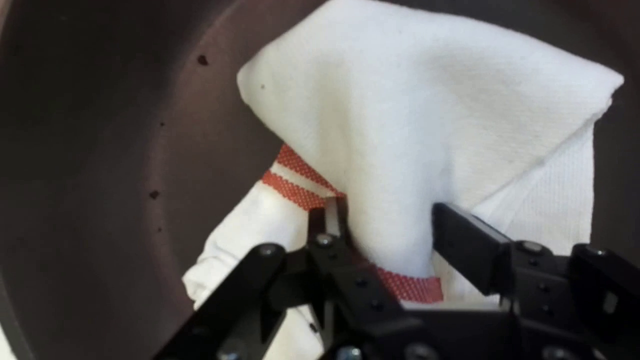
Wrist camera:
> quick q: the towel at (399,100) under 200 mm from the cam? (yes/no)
yes
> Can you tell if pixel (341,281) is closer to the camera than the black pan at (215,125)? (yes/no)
yes
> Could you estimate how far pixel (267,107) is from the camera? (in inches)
6.0 in
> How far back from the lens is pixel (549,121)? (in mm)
135 mm
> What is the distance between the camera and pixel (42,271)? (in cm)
14.9 cm
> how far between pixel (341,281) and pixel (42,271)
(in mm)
130 mm
